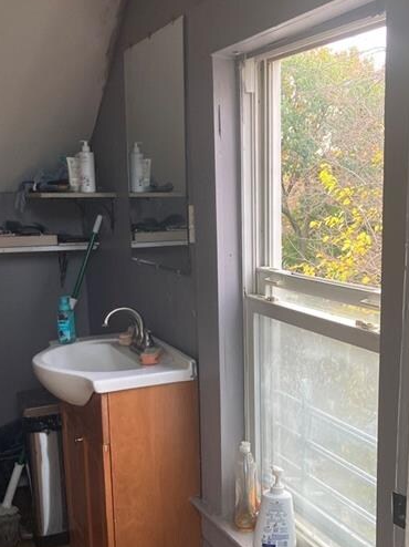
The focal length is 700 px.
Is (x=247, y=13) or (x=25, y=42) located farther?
(x=25, y=42)

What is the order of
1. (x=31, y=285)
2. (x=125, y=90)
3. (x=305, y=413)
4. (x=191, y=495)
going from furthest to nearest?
(x=31, y=285), (x=125, y=90), (x=191, y=495), (x=305, y=413)

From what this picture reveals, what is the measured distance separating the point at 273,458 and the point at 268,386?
21 cm

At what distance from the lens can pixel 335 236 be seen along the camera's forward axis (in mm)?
1615

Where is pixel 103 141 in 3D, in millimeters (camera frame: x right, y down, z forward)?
(-411, -536, 2912)

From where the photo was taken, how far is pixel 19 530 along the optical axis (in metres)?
2.78

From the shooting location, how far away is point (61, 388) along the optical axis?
215 centimetres

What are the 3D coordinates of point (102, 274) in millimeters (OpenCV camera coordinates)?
(-452, 4, 3116)

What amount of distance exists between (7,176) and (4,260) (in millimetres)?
402

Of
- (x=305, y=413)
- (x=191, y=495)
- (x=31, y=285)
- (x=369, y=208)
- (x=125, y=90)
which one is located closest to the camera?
(x=369, y=208)

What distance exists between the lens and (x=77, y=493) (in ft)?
8.11

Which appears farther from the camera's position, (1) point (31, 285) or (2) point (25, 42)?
(1) point (31, 285)

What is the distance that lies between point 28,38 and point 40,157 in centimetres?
61

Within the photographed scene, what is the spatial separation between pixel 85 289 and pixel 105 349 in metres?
0.89

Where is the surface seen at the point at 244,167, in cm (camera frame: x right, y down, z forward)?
(11, -29, 193)

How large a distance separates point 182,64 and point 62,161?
1075 millimetres

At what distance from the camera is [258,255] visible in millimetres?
1964

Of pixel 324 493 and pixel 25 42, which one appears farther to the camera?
pixel 25 42

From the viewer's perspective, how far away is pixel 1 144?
290cm

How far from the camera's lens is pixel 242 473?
6.54 feet

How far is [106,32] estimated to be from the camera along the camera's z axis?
2.61 meters

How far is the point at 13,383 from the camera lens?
3.34 m

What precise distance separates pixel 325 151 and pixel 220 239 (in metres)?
0.44
